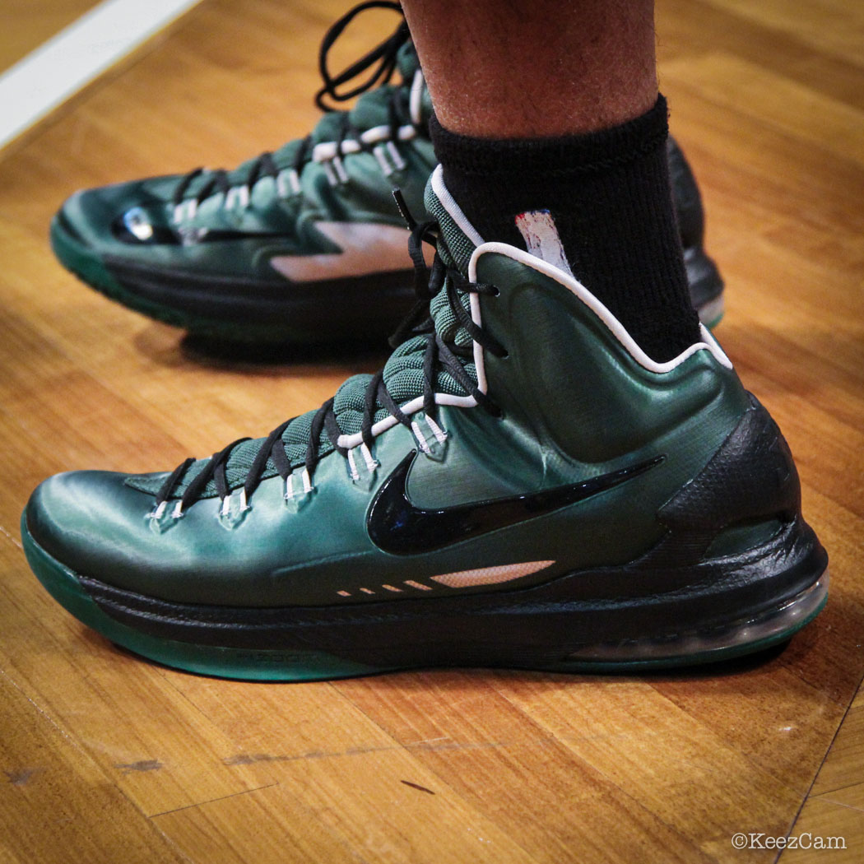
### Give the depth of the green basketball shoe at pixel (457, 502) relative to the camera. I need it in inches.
Roughly 25.6 inches.

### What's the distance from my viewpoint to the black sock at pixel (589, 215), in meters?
I'd say 0.608 meters.

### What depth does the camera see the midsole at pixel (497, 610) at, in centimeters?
Approximately 66.5 centimeters.

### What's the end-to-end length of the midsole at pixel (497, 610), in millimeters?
I'd guess 296 millimeters.

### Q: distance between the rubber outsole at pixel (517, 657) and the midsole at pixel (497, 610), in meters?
Around 0.026 meters.

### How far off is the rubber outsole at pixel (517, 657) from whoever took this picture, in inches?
Close to 26.6 inches.

